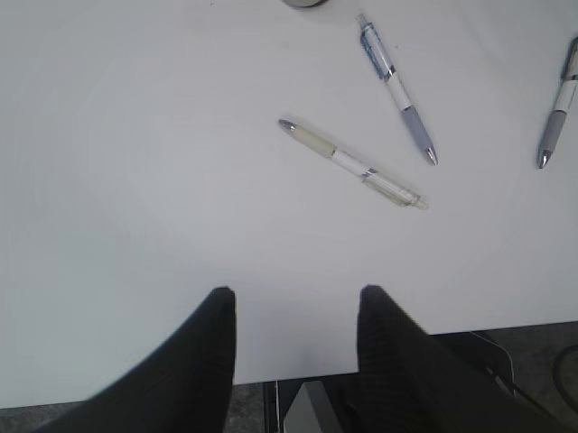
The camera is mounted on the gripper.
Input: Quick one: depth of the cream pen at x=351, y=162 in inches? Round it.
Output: Maybe 15 in.
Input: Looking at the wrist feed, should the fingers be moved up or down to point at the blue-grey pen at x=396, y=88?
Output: Should be up.
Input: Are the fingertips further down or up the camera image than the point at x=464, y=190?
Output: In the camera image, the fingertips appear further down.
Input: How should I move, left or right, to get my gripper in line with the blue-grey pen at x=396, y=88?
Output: That's right.
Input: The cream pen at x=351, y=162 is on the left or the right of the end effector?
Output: Right!
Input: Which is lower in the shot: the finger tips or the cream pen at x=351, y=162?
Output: In the shot, the finger tips appear lower than the cream pen at x=351, y=162.
